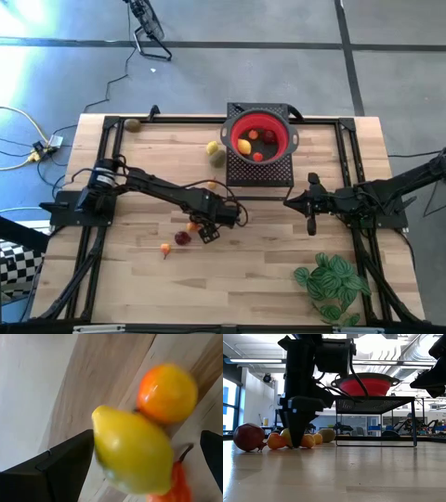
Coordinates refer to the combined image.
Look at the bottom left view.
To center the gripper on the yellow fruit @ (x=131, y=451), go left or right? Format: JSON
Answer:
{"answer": "left"}
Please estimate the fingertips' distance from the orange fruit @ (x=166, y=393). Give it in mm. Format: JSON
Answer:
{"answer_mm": 39}
